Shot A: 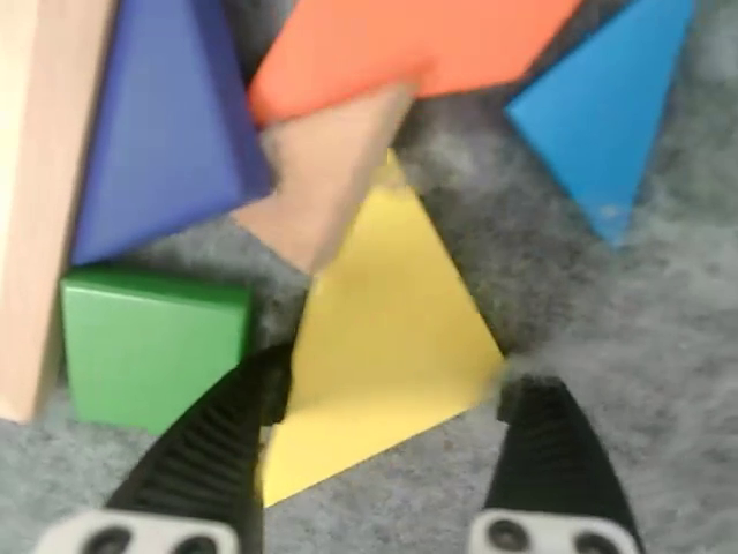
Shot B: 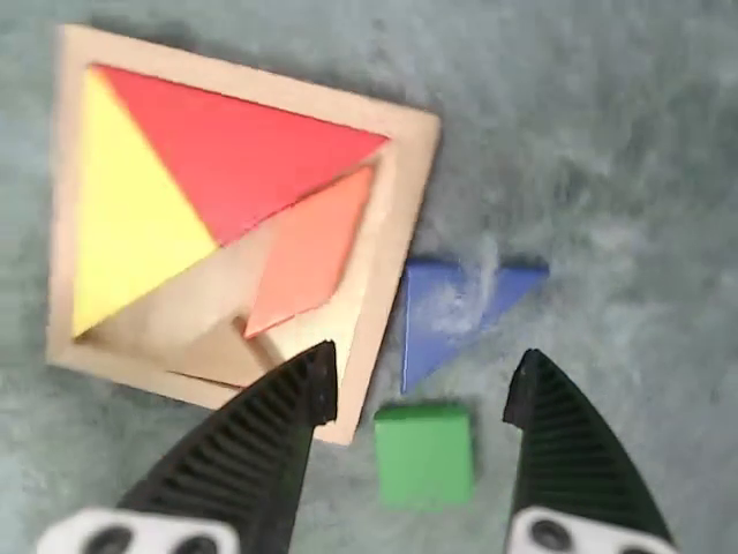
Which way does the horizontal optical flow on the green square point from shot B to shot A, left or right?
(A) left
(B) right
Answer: (A)
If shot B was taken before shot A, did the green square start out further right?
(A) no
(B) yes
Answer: (B)
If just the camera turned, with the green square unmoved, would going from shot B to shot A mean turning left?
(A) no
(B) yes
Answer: (A)
